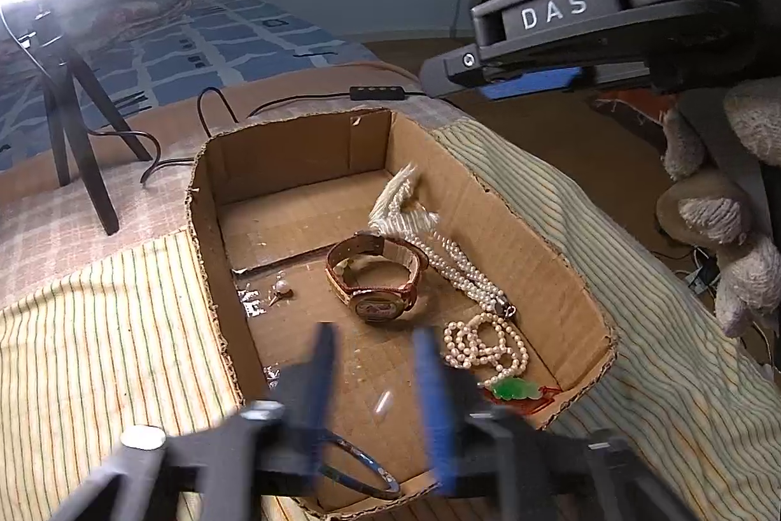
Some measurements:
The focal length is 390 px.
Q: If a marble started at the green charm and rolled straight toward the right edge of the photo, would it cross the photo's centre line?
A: no
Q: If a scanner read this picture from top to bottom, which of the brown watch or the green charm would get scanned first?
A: the brown watch
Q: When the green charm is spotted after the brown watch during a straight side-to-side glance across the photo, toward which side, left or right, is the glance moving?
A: right
